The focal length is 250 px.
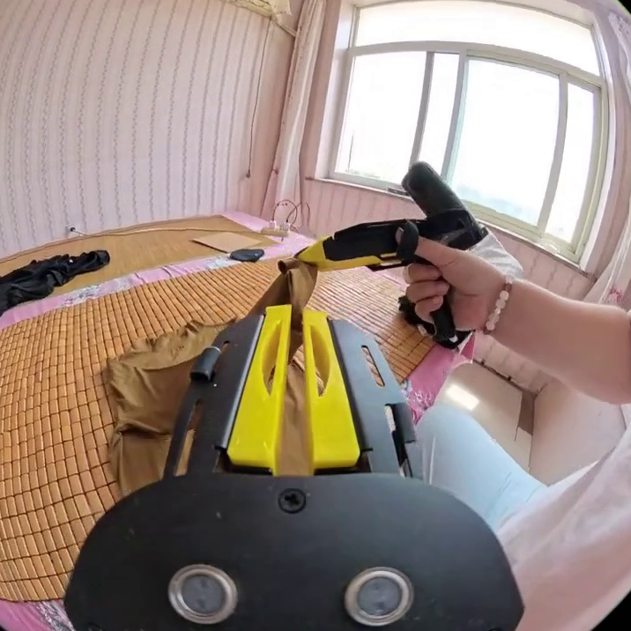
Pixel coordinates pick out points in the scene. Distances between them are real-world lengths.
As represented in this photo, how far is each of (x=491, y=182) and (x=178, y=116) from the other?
7.785 feet

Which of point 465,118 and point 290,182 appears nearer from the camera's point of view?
point 465,118

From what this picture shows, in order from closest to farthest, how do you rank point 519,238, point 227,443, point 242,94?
point 227,443 < point 519,238 < point 242,94

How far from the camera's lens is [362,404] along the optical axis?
77mm

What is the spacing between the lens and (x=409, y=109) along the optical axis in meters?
1.48

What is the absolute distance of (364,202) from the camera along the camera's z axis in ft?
6.10

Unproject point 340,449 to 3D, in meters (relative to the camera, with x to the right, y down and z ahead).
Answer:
(0.007, 0.038, 0.064)

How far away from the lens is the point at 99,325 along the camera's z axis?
58.9 centimetres

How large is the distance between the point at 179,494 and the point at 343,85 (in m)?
2.68

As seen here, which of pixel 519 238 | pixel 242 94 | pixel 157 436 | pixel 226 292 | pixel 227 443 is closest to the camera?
pixel 227 443

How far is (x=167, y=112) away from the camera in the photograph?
1259 millimetres

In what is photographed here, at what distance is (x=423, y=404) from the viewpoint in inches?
23.14

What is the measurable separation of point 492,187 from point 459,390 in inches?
56.06

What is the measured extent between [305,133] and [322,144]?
8.16 inches

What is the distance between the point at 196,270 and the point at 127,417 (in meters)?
0.75

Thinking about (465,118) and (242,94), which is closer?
(465,118)

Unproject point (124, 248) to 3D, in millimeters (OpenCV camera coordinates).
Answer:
(-1088, -379, 1126)

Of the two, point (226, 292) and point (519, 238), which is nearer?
point (226, 292)

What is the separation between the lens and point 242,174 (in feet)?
6.51

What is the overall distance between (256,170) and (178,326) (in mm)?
1981

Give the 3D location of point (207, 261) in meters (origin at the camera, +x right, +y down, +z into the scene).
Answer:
(-0.514, -0.257, 1.095)

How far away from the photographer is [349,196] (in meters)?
1.92

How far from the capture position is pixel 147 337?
1.963 ft
